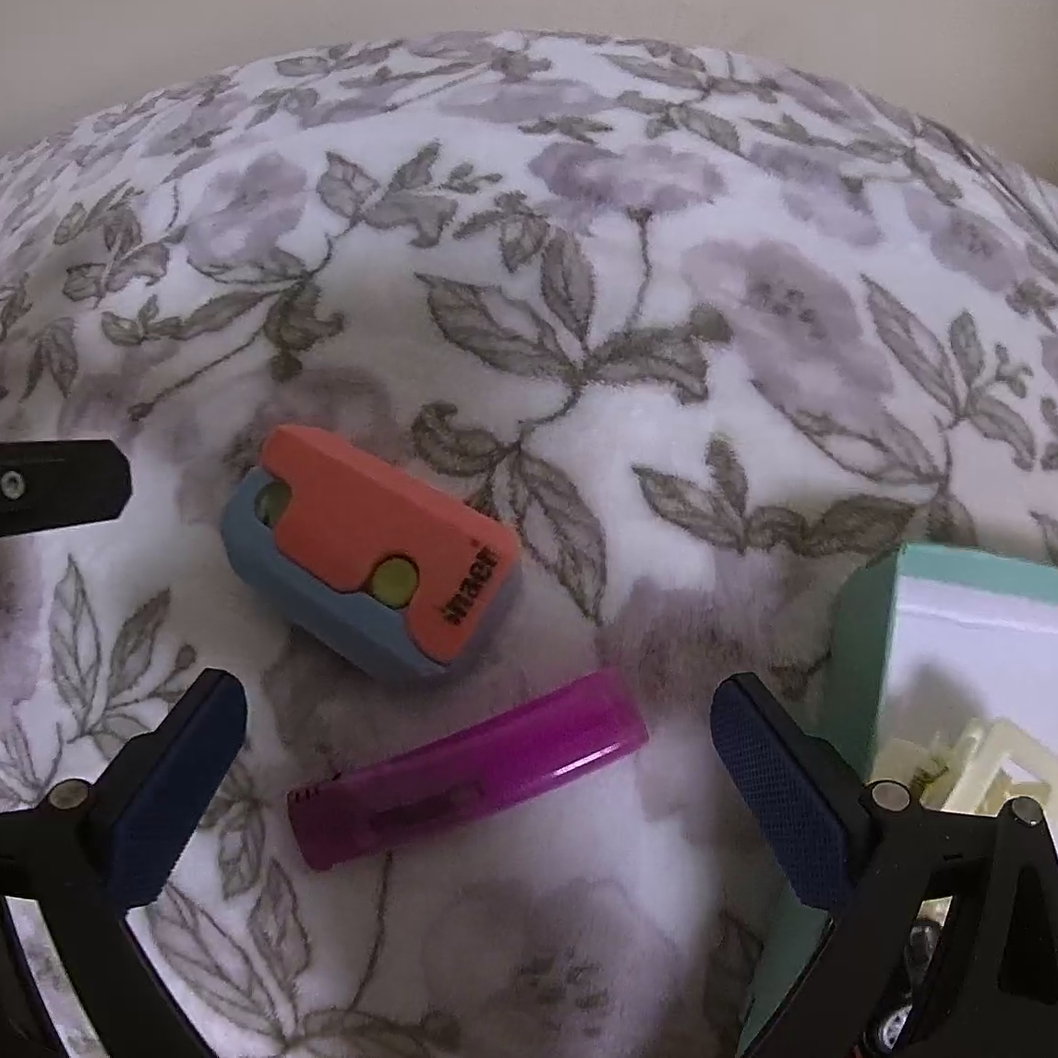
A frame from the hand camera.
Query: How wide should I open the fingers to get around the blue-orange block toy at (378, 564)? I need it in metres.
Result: approximately 0.042 m
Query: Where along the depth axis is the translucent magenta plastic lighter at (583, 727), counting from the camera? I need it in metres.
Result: approximately 0.107 m
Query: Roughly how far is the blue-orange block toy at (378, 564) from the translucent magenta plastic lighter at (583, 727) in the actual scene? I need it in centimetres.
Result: approximately 5.5 cm
